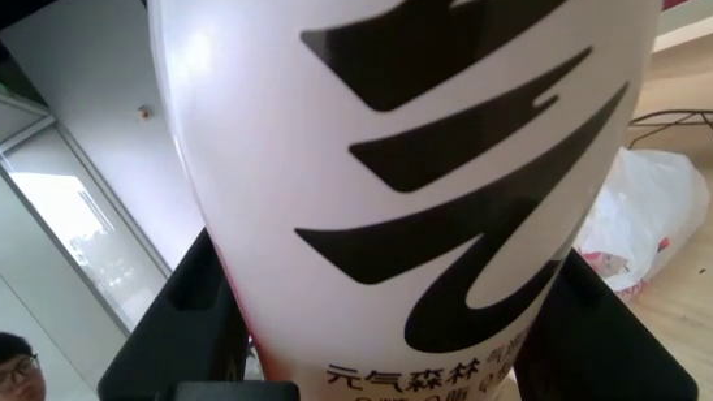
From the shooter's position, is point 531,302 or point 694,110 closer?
point 531,302

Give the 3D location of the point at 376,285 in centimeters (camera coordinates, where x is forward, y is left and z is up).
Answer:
(6.2, -0.3, -1.2)

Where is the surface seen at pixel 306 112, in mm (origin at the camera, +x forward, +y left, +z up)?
(50, 6, 10)

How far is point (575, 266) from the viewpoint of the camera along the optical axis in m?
0.092

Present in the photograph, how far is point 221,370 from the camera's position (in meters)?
0.075

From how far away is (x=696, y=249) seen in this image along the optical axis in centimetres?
43.8

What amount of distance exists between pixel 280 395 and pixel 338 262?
22 millimetres

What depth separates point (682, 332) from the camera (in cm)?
36.3

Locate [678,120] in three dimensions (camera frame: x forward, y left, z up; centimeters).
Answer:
(69.1, -51.7, 12.9)

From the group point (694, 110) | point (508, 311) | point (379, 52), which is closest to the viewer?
point (379, 52)

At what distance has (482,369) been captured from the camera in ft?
0.257

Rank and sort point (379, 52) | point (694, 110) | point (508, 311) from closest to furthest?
1. point (379, 52)
2. point (508, 311)
3. point (694, 110)

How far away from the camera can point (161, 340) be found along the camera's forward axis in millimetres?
74

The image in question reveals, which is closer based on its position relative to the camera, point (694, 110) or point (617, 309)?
point (617, 309)

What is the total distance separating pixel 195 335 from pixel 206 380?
1.0 cm

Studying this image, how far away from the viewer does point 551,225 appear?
0.204 ft

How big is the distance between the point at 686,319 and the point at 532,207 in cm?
42.0

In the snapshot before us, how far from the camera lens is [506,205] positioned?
2.26 inches

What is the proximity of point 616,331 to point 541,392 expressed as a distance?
18 millimetres

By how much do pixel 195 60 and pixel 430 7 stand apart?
0.094ft

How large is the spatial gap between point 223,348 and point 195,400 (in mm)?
16

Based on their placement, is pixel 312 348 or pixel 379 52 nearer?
pixel 379 52

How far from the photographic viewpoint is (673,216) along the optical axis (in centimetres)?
40.7
